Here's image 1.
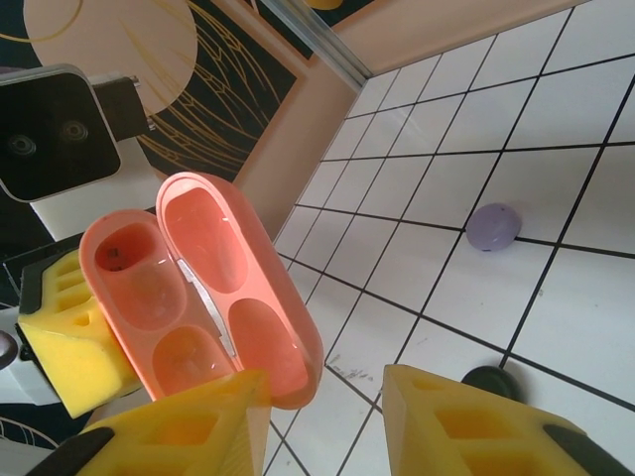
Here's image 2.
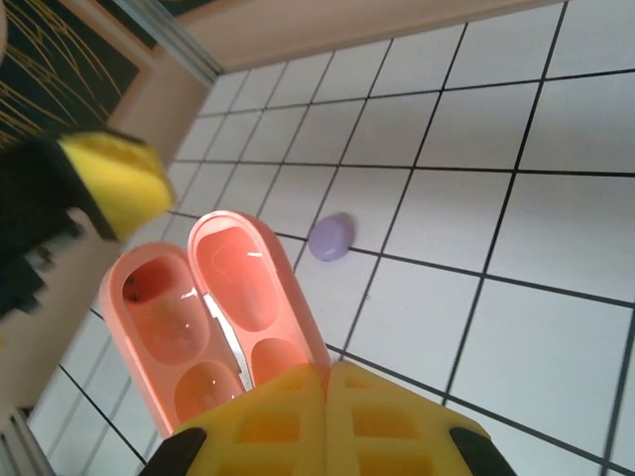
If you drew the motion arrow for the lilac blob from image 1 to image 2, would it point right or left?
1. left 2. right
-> 1.
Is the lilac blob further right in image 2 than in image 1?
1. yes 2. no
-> 2.
